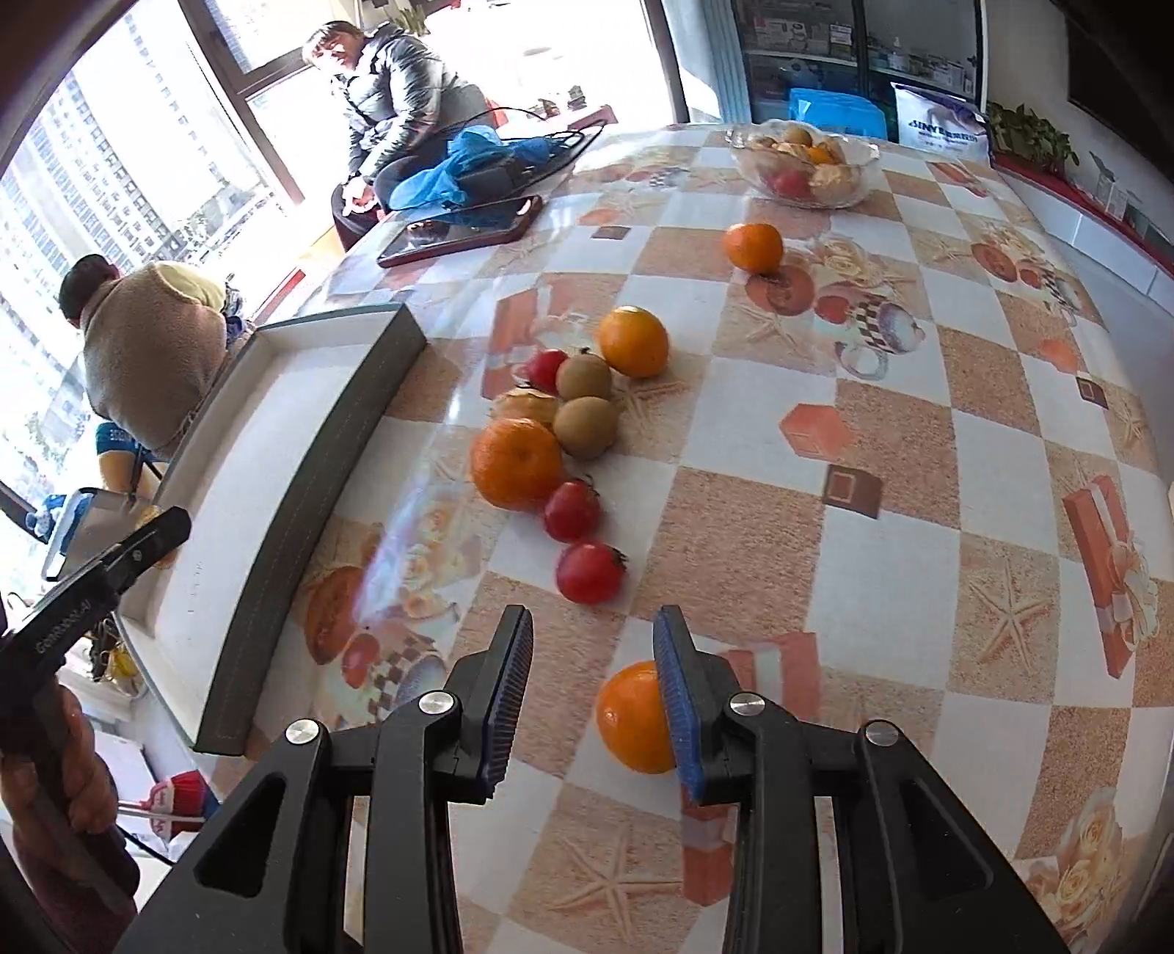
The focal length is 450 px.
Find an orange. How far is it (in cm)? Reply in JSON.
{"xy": [629, 713], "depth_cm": 11.2}
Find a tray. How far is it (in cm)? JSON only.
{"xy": [258, 472], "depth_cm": 25.8}
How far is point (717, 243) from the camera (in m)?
0.257
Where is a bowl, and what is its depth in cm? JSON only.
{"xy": [784, 170], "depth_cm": 23.9}
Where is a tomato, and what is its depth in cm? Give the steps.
Position in the image: (588, 574)
Edges: (557, 563), (621, 581)
Apparent size = sqrt((621 - 557)**2 + (581 - 563)**2) = 66 px
True size ~ 2.3 cm
Distance from the camera = focal length * true size / apparent size = 450 * 2.3 / 66 = 15.7 cm
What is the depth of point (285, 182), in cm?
127.1
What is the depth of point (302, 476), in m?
0.197
